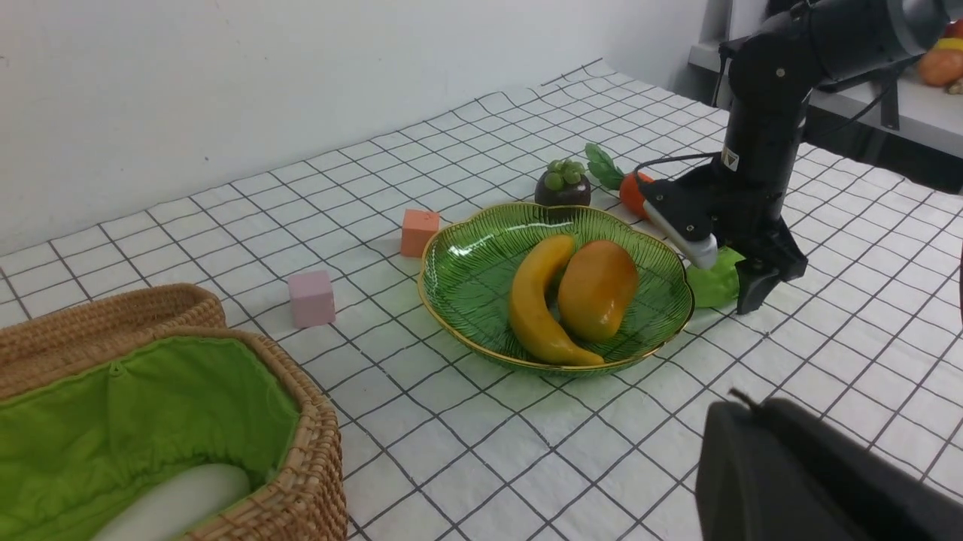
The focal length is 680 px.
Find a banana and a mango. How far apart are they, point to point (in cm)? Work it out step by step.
Banana: pixel (539, 333), depth ≈ 56.4 cm
Mango: pixel (599, 279), depth ≈ 58.2 cm
Gap in the image plane ≈ 7.0 cm
Depth gap = 58.2 − 56.4 = 1.8 cm
Straight-line distance = √(gap in the image plane² + depth gap²) = √(7.0² + 1.8²) = 7.2 cm
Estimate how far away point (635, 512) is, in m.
0.477
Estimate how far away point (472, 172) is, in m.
0.882
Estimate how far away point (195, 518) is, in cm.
38.2
